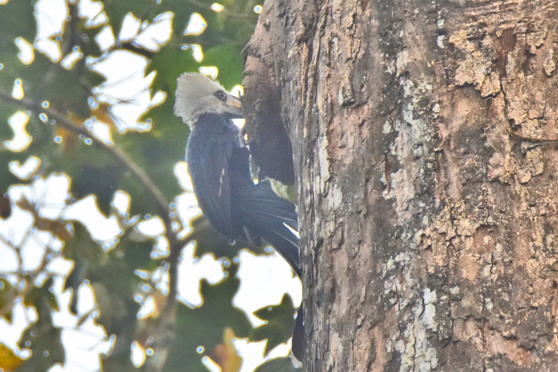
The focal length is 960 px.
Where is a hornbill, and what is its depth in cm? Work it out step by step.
Location: (232, 177)
Opposite edges: (183, 75), (302, 358)
Apparent size = sqrt((302 - 183)**2 + (358 - 75)**2) = 307 px
Physical size ~ 60.0 cm
Distance from the camera = focal length * physical size / apparent size = 960 * 60.0 / 307 = 187.6 cm
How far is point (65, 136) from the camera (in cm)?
212.4
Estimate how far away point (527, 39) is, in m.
1.143
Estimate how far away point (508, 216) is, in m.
1.095
